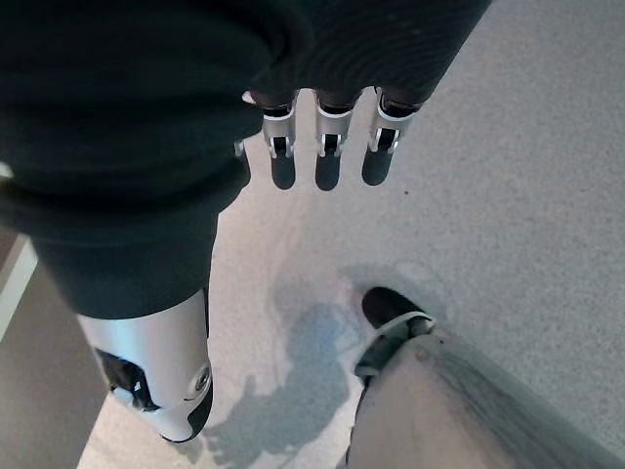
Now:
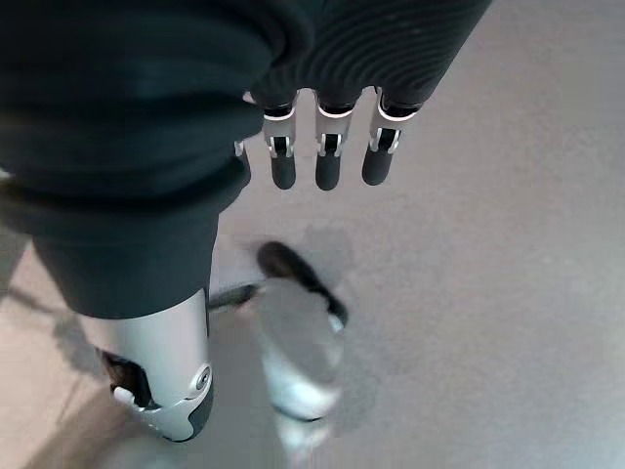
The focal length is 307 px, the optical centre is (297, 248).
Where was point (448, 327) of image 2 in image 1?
[620, 375]
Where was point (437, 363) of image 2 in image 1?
[614, 424]
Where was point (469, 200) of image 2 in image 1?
[612, 217]
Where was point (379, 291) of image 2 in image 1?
[518, 335]
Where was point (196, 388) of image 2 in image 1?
on the gripper
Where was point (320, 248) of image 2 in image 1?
[434, 289]
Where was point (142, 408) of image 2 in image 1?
on the gripper
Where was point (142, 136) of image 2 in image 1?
on the gripper
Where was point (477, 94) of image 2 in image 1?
[591, 103]
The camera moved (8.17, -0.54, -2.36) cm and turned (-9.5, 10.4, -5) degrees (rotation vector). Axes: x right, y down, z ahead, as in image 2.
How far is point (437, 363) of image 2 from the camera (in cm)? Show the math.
In image 1: (614, 424)
Lens distortion: too large to triangulate
Estimated depth ≈ 52.8 cm
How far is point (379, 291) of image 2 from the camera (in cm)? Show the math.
In image 1: (518, 335)
Lens distortion: small
With the camera's turn undone = (518, 335) rotated by (9.5, -10.4, 5) degrees = (432, 290)
Disparity in x = 432 - 379 = 53 px
Pixels from centre = 432 - 297 = 135 px
Depth = (focal length * move right - pixels from centre * move ahead) / disparity = (307 * 8.17 - 135 * (-2.36)) / 53 = (2508.19 - (-318.6)) / 53 = 2826.79 / 53 = 53.3 cm
